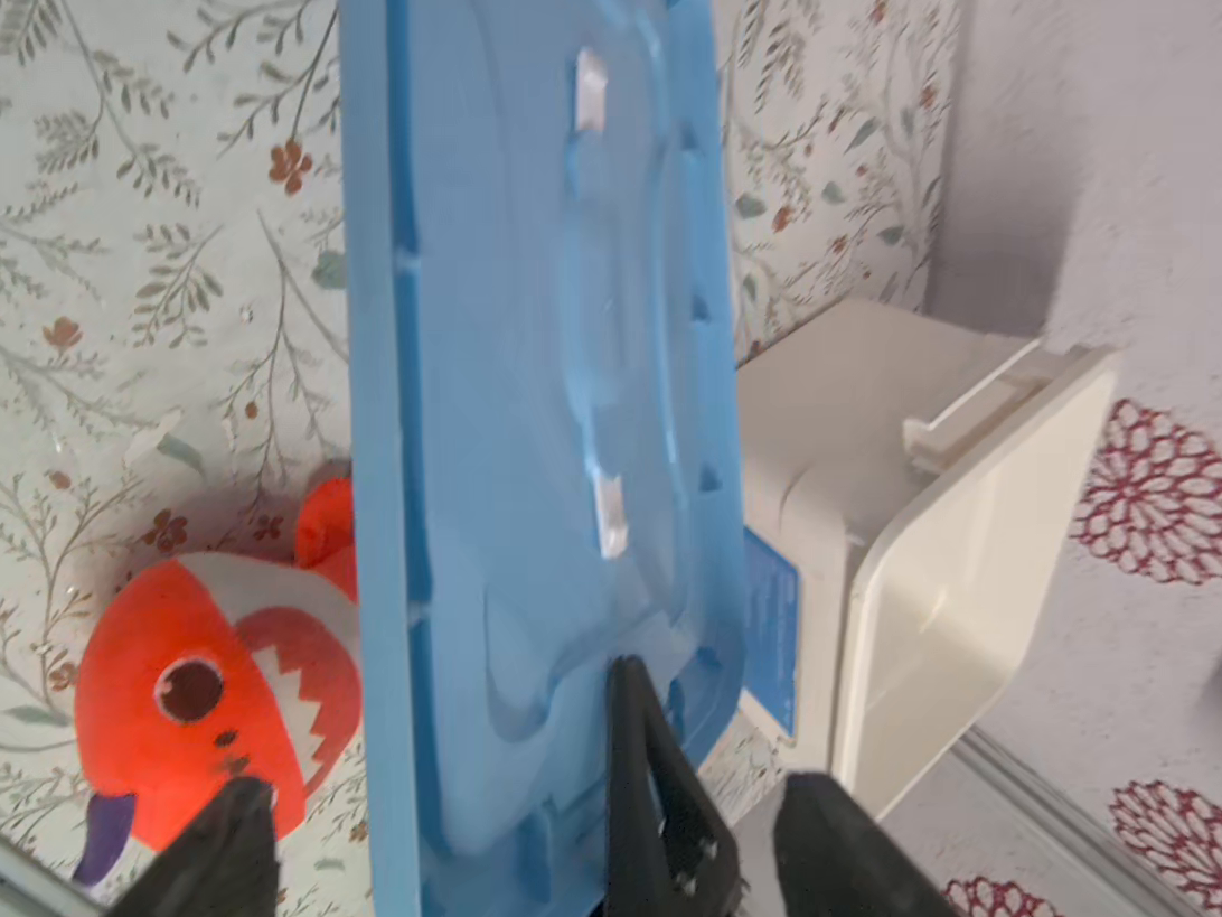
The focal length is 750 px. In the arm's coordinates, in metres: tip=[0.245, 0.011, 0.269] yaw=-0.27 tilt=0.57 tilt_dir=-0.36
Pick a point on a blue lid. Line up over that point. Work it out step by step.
Blue lid: at (483, 737)
Going straight down, the gripper lands at: (149, 224)
Gap right in the image ≈ 0.029 m
Gap up in the image ≈ -0.079 m
Image right, in the arm's axes = (cos(yaw), sin(yaw)) = (cos(-0.27), sin(-0.27)) = (0.964, -0.267)
Image up, in the arm's axes = (-sin(yaw), cos(yaw)) = (0.267, 0.964)
Move = gap right × image right + gap up × image up = 0.029 × (0.964, -0.267) + (-0.079) × (0.267, 0.964) = (0.007, -0.084) m
New position = tip + move = (0.245, 0.011) + (0.007, -0.084) = (0.252, -0.073) m
Distance to move = √(0.007² + (-0.084)²) = 0.084 m
Lined up already (within 0.02 m)? 0.084 ≥ 0.02, so no
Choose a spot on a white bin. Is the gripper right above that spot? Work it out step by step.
White bin: at (917, 429)
Going straight down, the gripper lands at: (149, 224)
Gap right in the image ≈ 0.349 m
Gap up in the image ≈ -0.138 m
Image right, in the arm's axes = (cos(yaw), sin(yaw)) = (cos(-0.27), sin(-0.27)) = (0.964, -0.267)
Image up, in the arm's axes = (-sin(yaw), cos(yaw)) = (0.267, 0.964)
Move = gap right × image right + gap up × image up = 0.349 × (0.964, -0.267) + (-0.138) × (0.267, 0.964) = (0.300, -0.226) m
New position = tip + move = (0.245, 0.011) + (0.300, -0.226) = (0.545, -0.215) m
Distance to move = √(0.300² + (-0.226)²) = 0.376 m
Lined up (within 0.02 m)? 0.376 ≥ 0.02, so no
